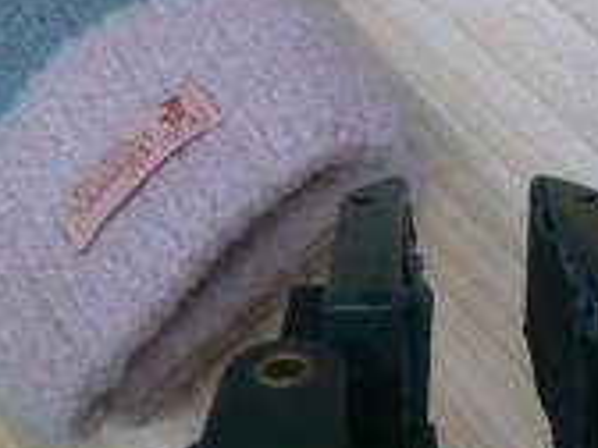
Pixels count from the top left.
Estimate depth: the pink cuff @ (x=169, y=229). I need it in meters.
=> Around 0.124 m
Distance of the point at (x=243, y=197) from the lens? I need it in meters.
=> Around 0.122 m
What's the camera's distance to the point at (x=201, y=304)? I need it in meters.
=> Around 0.133 m
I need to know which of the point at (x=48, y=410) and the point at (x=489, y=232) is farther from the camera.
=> The point at (x=489, y=232)
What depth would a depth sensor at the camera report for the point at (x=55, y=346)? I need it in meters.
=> Around 0.126 m
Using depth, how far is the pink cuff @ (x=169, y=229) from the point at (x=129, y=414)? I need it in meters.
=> Around 0.040 m
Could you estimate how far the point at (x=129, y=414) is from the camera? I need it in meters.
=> Around 0.144 m
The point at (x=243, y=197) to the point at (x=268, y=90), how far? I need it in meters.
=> Around 0.019 m
